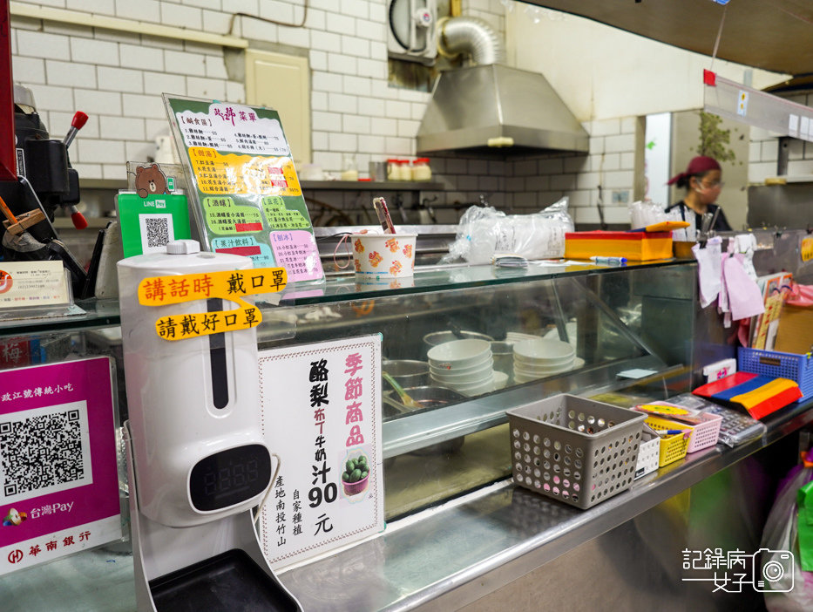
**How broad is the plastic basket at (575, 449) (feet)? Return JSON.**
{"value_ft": 0.8}

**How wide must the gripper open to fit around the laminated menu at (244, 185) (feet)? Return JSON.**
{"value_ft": 0.6}

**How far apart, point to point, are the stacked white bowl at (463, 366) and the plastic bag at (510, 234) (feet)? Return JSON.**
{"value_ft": 1.4}

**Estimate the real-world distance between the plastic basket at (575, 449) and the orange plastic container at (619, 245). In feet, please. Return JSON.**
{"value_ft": 2.1}

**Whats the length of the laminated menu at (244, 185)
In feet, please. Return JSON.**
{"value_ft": 1.2}

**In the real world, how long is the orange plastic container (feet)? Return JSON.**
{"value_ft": 0.8}

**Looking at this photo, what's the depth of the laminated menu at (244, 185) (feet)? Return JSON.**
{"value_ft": 4.8}

